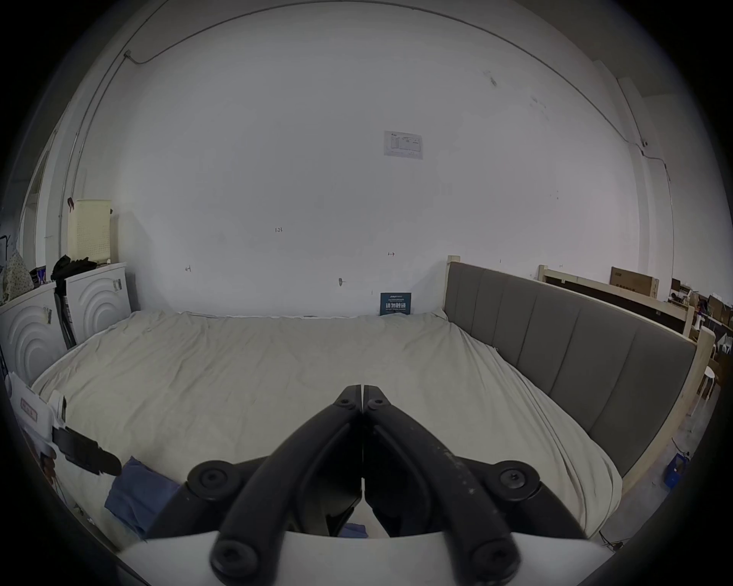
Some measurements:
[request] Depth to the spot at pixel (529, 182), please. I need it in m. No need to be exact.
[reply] 1.11
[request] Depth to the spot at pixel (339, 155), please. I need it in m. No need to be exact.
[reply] 1.00
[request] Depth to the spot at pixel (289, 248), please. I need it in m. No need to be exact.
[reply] 1.09
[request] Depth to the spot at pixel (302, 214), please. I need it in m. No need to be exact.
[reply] 1.06
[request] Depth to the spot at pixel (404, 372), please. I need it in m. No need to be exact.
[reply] 0.62
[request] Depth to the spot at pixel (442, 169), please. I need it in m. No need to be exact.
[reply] 1.07
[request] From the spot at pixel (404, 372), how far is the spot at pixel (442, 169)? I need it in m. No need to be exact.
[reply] 1.11
